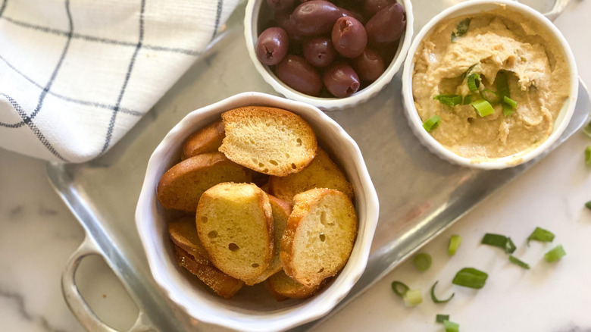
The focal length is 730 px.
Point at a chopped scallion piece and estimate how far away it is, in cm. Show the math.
Position in the image: (470, 278)
Edge pixels: (454, 277), (486, 278)
Size in pixels = sqrt((486 - 454)^2 + (278 - 277)^2) = 32 px
Actual size ≈ 1.8 cm
Depth = focal length * actual size / size in pixels = 730 * 1.8 / 32 = 41.1 cm
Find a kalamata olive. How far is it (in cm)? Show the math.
Position in the image: (299, 75)
Edge pixels: (279, 62), (320, 89)
Size in pixels = sqrt((320 - 279)^2 + (89 - 62)^2) = 49 px
Actual size ≈ 2.5 cm
Depth = focal length * actual size / size in pixels = 730 * 2.5 / 49 = 37.2 cm
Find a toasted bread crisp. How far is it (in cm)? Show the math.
Position in the image: (268, 140)
Edge pixels: (224, 128), (315, 151)
Size in pixels = sqrt((315 - 224)^2 + (151 - 128)^2) = 94 px
Actual size ≈ 4.5 cm
Depth = focal length * actual size / size in pixels = 730 * 4.5 / 94 = 34.9 cm
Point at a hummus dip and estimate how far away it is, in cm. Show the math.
Position in the image: (489, 60)
Edge pixels: (412, 84), (568, 81)
Size in pixels = sqrt((568 - 412)^2 + (84 - 81)^2) = 156 px
Actual size ≈ 8.2 cm
Depth = focal length * actual size / size in pixels = 730 * 8.2 / 156 = 38.4 cm
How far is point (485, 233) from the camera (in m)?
0.418
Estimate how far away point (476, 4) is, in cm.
38.4
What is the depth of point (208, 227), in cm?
34.9
